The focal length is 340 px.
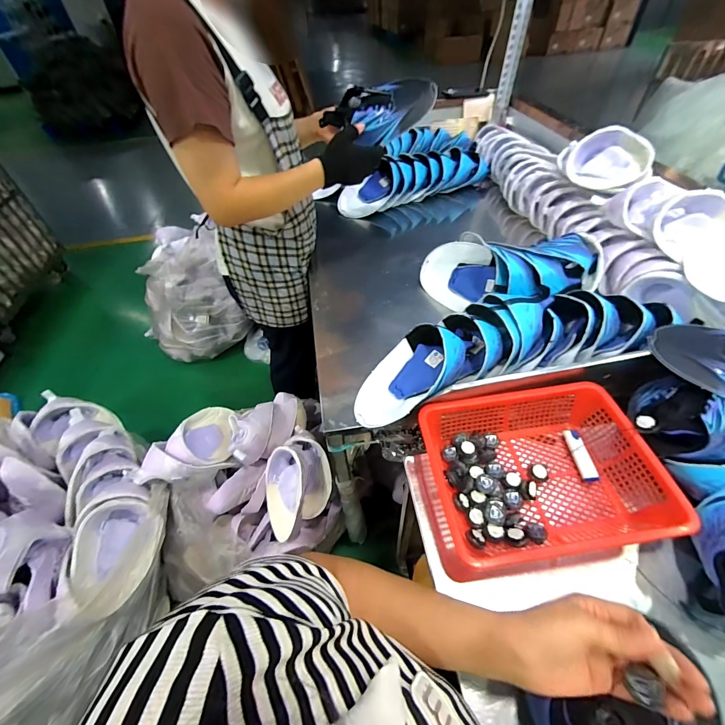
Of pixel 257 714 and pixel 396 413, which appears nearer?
pixel 257 714

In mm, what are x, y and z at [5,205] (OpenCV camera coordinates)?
(-2057, -904, 1961)

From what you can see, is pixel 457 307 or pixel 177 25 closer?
pixel 177 25

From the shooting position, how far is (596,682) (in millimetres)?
297

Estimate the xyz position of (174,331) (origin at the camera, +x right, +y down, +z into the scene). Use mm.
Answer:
(-857, -141, 1546)

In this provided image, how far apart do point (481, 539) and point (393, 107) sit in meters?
0.82

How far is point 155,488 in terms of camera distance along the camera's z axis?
753 mm

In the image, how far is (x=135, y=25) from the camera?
50.9 cm

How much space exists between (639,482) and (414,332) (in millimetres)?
396

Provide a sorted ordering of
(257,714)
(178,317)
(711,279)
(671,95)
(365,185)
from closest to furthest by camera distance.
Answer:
1. (257,714)
2. (711,279)
3. (365,185)
4. (178,317)
5. (671,95)

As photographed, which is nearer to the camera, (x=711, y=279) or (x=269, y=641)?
(x=269, y=641)

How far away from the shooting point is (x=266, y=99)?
2.152 ft

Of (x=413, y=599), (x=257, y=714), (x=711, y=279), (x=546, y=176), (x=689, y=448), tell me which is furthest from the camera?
(x=546, y=176)

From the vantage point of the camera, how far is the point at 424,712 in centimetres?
22.0

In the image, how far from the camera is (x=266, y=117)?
659 millimetres

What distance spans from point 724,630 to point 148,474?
950 mm

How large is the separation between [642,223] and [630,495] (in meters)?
0.57

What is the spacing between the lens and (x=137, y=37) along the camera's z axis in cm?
51.8

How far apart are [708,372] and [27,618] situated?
42.93 inches

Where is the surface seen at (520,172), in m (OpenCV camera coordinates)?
(0.461, -0.556, 0.994)

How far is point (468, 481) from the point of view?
50.4cm

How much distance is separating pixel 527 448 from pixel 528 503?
0.09m

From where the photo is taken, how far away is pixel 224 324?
5.345ft
